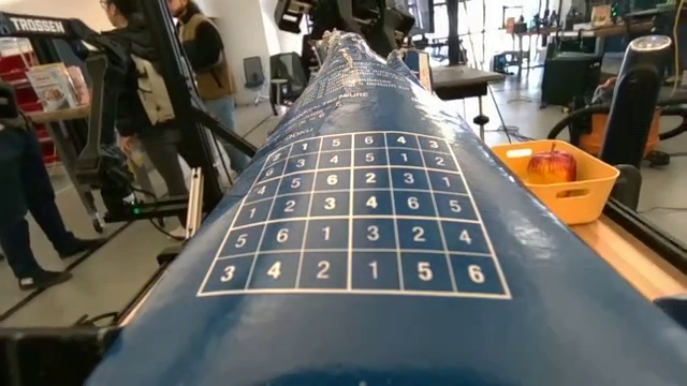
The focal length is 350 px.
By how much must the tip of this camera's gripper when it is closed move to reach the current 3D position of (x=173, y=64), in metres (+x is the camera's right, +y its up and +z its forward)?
(-0.327, 0.265, 0.545)

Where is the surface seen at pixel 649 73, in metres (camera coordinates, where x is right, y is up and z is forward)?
(1.081, 0.424, 1.203)

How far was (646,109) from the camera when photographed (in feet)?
4.075

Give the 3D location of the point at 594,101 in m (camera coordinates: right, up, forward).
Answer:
(1.880, 0.694, 2.552)

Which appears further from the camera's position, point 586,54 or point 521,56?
point 521,56

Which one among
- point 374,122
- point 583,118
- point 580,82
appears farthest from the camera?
point 580,82

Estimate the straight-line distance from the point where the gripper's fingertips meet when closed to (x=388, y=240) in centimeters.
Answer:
4.7

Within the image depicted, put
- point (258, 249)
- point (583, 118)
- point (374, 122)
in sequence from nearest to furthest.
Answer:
point (258, 249), point (374, 122), point (583, 118)

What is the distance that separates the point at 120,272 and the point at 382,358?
8.564ft

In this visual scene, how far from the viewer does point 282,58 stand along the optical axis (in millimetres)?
4612

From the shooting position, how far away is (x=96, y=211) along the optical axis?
9.205ft

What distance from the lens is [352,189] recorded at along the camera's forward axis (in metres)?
0.074

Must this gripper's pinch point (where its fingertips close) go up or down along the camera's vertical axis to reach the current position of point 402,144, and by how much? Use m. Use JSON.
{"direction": "up", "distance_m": 0.031}

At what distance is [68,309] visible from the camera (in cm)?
191.0

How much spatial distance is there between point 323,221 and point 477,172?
38mm

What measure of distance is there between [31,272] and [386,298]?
2.828 meters

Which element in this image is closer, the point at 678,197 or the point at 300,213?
the point at 300,213

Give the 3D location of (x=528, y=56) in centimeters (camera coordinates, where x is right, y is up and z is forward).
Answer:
(261.7, 192.9, 479.7)

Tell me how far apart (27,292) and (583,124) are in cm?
392.0

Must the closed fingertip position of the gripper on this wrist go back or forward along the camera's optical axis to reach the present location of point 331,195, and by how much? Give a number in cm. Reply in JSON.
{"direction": "back", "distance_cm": 3.6}

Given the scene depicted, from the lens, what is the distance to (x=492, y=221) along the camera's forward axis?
0.067 metres

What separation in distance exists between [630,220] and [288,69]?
463.3 centimetres

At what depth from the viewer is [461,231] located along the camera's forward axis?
0.065 metres

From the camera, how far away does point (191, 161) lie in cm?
73.5

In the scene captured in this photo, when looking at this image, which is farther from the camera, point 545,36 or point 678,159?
point 545,36

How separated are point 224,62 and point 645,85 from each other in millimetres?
2222

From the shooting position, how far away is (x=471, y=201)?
0.071 metres
